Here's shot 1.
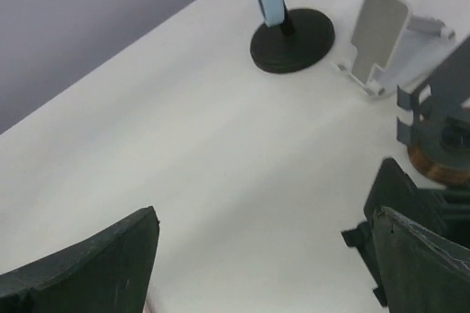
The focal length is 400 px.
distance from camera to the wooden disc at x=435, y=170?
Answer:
Approx. 346 mm.
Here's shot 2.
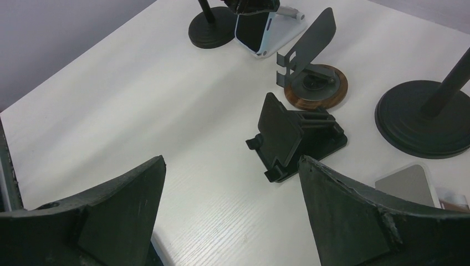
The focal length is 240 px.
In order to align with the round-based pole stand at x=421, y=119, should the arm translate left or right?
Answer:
Right.
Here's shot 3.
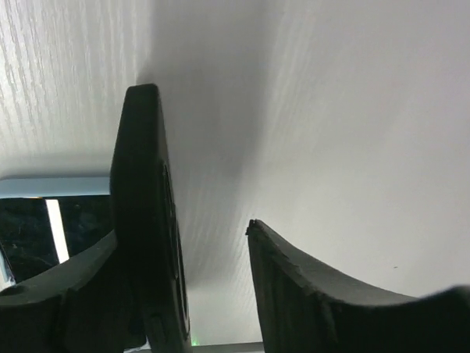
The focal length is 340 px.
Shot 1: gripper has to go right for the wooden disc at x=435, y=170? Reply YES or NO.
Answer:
YES.
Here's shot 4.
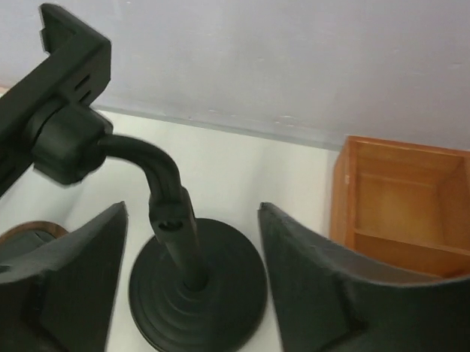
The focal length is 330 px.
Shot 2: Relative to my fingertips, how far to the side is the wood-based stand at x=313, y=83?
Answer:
122 mm right.
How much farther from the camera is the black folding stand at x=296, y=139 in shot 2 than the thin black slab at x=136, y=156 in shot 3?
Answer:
153 mm.
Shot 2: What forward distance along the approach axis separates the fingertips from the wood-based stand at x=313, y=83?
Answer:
Approx. 205 mm.
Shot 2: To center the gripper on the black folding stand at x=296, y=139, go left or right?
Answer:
Right.
